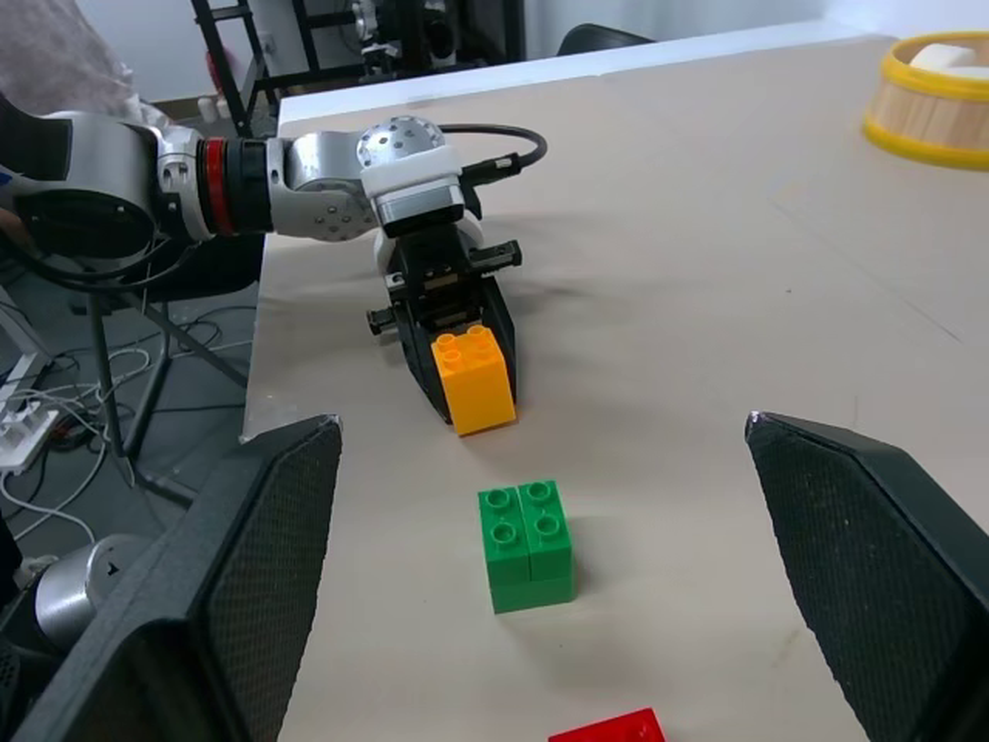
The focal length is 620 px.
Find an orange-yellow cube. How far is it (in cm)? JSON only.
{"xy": [472, 370], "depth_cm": 28.1}
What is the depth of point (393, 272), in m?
0.349
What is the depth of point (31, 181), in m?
0.303
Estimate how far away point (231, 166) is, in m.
0.356
